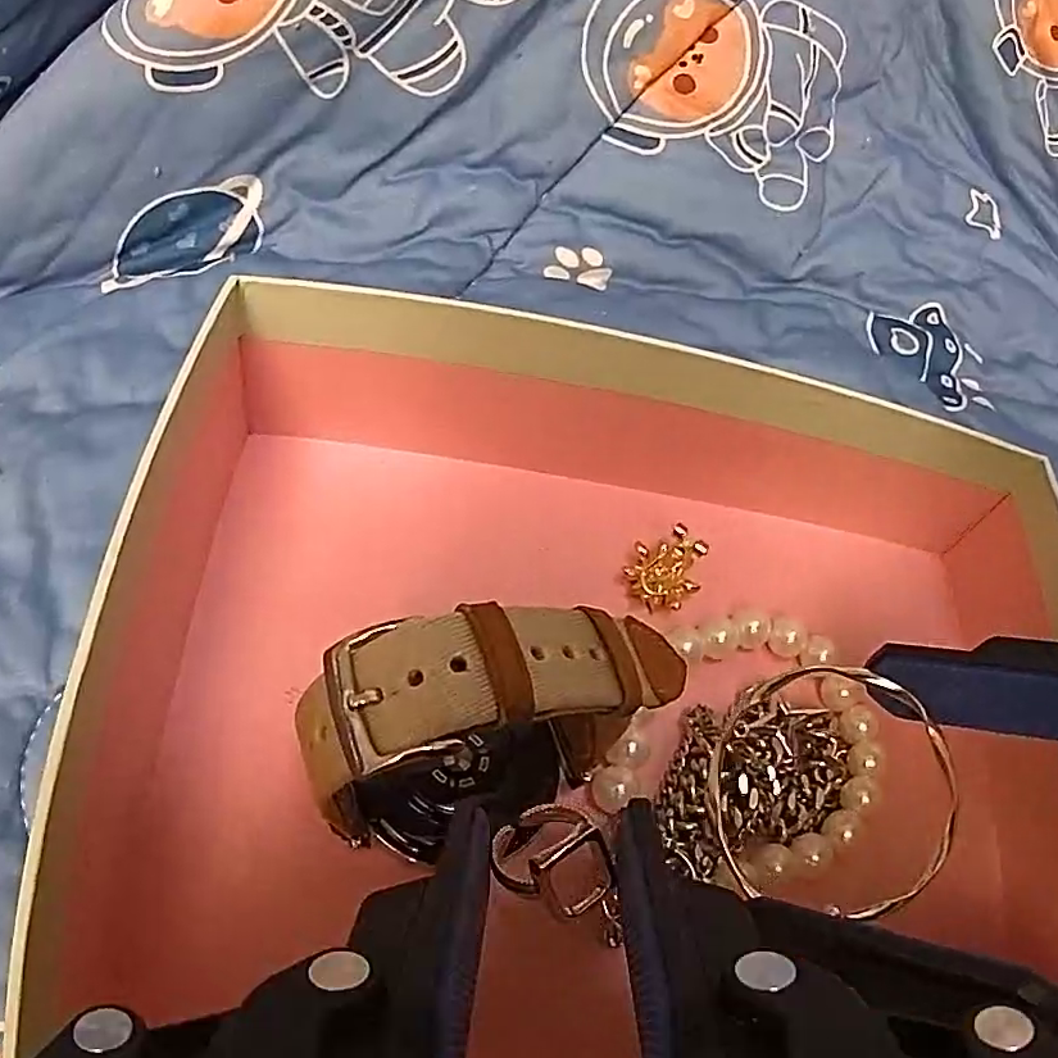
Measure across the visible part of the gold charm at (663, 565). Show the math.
Actual size ~ 1.8 cm
Opposite edges: (635, 545), (697, 591)
Size in the image = sqrt((697 - 635)**2 + (591 - 545)**2) = 77 px
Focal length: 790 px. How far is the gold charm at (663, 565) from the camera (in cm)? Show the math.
Distance from the camera = focal length * actual size / size in the image = 790 * 1.8 / 77 = 18.5 cm
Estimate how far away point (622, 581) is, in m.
0.180
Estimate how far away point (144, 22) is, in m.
0.140
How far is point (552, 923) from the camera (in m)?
0.142
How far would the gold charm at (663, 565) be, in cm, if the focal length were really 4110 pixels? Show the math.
Distance from the camera = focal length * actual size / size in the image = 4110 * 1.8 / 77 = 96.1 cm
